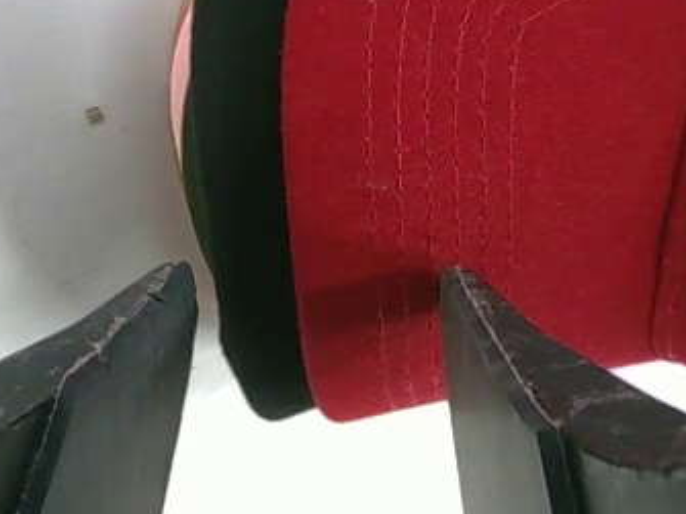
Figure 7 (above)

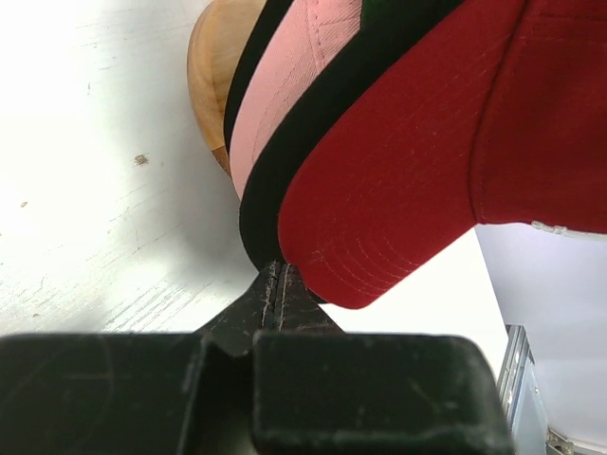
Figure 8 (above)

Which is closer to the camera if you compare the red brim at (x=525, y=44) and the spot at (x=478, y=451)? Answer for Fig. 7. The spot at (x=478, y=451), I think.
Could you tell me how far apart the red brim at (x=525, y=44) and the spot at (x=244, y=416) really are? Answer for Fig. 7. 16.8 centimeters
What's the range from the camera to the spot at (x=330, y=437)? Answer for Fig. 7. 31.9 centimeters, roughly.
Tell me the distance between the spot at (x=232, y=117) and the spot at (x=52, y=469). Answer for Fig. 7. Around 8.0 centimeters.
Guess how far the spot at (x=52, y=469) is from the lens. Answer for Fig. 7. I'd say 8.2 centimeters.
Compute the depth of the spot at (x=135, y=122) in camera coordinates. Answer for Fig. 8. It's about 18.8 centimeters away.
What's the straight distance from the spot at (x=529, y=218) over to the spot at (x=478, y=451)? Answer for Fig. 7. Just about 6.7 centimeters.
